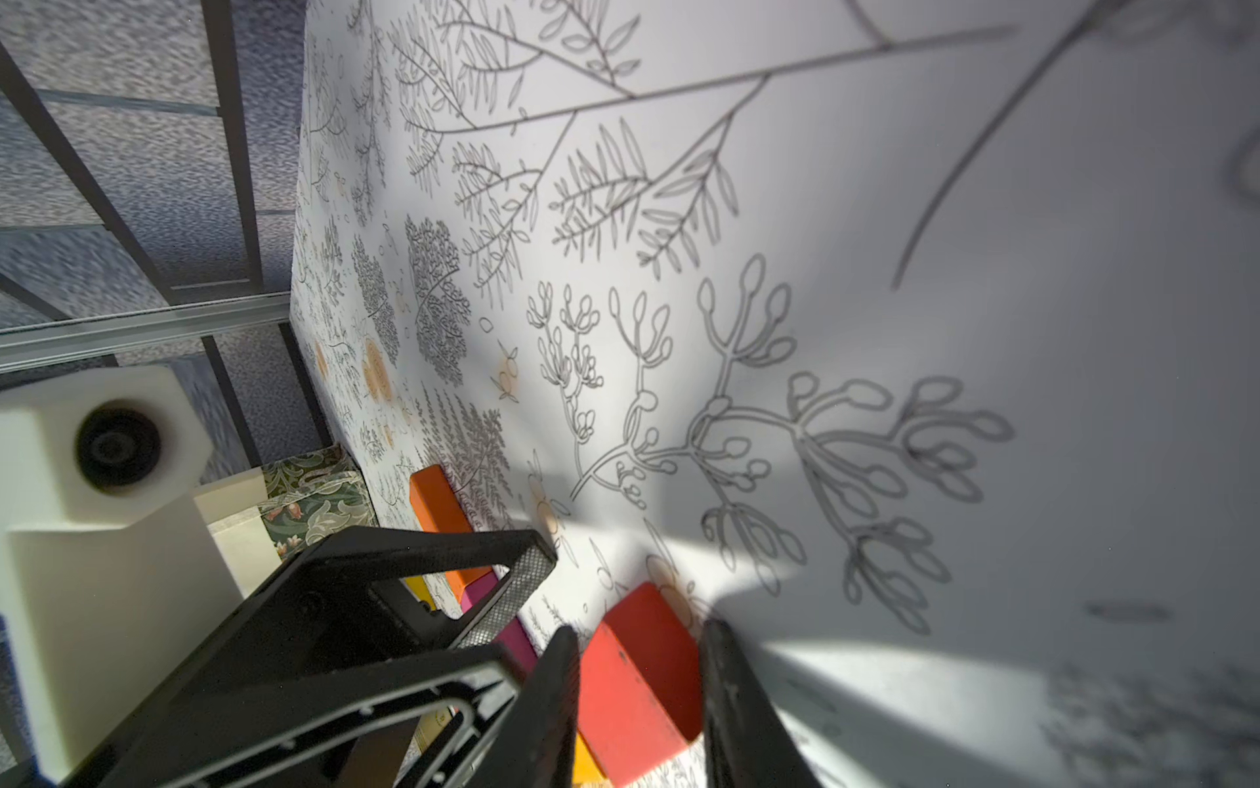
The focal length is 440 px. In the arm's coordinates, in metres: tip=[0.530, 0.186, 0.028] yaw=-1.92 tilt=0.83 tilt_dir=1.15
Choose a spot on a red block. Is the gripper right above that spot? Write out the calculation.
Red block: pixel (638, 676)
Going straight down, the gripper lands at: (649, 639)
Offset right in the image ≈ 0.001 m
Offset up in the image ≈ -0.007 m
Image right, in the arm's axes = (cos(yaw), sin(yaw)) = (cos(-1.92), sin(-1.92)) = (-0.342, -0.940)
Image up, in the arm's axes = (-sin(yaw), cos(yaw)) = (0.940, -0.342)
Move = offset right × image right + offset up × image up = 0.001 × (-0.342, -0.940) + (-0.007) × (0.940, -0.342) = (-0.007, 0.001) m
Target = tip + move = (0.530, 0.186) + (-0.007, 0.001) = (0.523, 0.187) m
Distance to move = √((-0.007)² + 0.001²) = 0.007 m
Lined up (within 0.02 m)? 0.007 < 0.02, so yes
